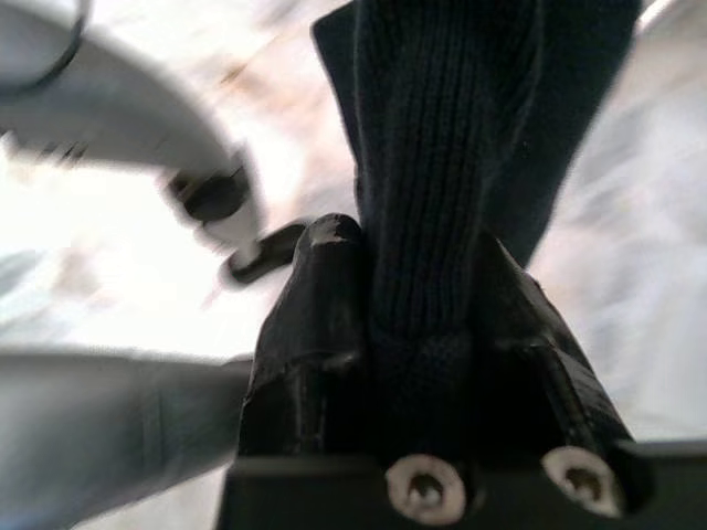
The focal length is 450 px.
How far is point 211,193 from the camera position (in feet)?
1.473

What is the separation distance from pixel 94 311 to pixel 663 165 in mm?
1108

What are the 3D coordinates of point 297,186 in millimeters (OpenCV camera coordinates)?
(-105, -133, 832)

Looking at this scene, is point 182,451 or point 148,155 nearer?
point 182,451

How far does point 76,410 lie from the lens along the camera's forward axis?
0.734 feet

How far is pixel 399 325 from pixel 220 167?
1.352 ft

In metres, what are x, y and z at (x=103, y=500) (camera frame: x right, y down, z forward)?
(-0.129, 0.125, 0.229)

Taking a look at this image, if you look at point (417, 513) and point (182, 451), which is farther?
point (182, 451)

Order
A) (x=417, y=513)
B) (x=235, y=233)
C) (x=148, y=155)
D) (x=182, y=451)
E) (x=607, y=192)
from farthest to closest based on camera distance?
(x=607, y=192) > (x=235, y=233) > (x=148, y=155) > (x=182, y=451) > (x=417, y=513)

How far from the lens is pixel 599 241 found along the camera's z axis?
794 millimetres

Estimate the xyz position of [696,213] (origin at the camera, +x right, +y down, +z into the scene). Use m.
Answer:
(0.607, -0.077, 0.789)

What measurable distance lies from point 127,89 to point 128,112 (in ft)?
0.051

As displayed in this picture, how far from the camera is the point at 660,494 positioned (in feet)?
0.181

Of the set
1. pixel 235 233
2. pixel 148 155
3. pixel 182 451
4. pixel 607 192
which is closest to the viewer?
pixel 182 451

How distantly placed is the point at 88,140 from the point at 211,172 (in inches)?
4.73

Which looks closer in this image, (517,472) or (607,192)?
(517,472)

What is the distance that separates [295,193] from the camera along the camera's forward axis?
2.719ft

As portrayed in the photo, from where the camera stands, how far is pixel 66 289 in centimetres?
90.0

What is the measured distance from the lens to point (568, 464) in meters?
0.060

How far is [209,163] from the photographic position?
1.381 feet

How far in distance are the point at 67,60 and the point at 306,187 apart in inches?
21.78

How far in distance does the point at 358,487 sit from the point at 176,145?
37.4cm

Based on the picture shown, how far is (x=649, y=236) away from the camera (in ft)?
2.589
